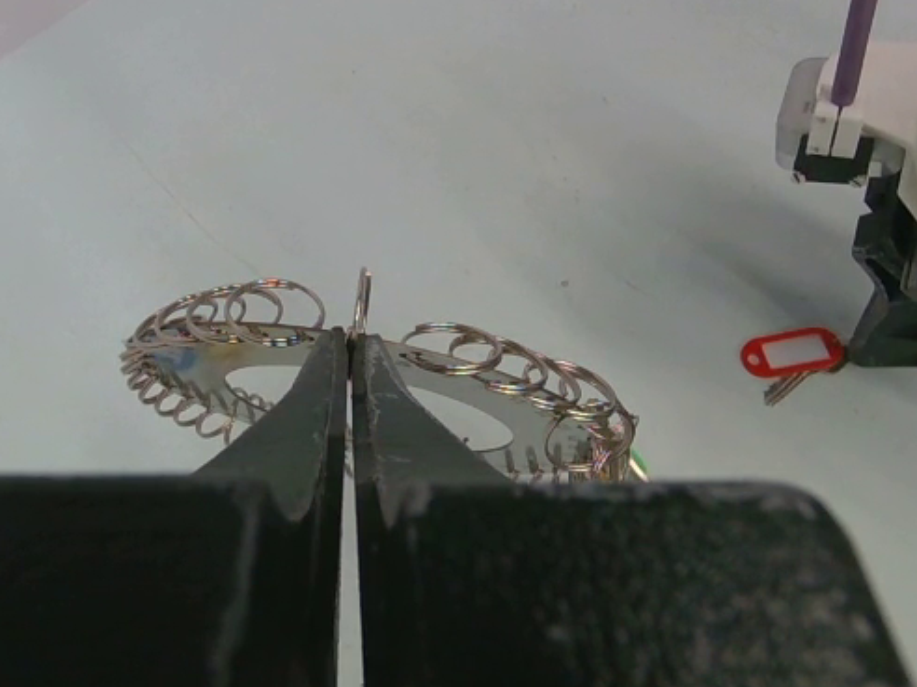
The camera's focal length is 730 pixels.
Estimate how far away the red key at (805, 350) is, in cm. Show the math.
Real size: about 5.0 cm
Edge pixels: (743, 359), (841, 345)
Size in pixels = sqrt((841 - 743)^2 + (359 - 345)^2) = 99 px
Distance = focal length * real size / size in pixels = 730 * 5.0 / 99 = 36.9 cm
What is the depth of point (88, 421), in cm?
45.0
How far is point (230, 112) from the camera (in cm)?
53.9
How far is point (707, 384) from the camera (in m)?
0.385
